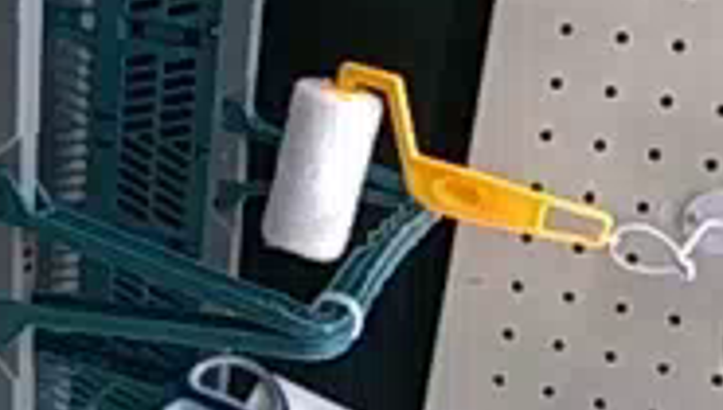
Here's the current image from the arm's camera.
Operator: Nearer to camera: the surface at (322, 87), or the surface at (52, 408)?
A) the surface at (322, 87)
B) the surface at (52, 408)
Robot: A
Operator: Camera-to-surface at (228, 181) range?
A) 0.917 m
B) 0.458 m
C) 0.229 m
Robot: B
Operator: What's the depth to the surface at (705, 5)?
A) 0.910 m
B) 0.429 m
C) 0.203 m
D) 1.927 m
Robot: B
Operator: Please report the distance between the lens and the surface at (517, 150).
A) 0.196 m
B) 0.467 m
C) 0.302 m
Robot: B
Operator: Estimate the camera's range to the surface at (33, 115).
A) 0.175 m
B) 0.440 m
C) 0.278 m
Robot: C
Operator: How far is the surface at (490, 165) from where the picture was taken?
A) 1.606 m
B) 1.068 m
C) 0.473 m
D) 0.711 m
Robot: C
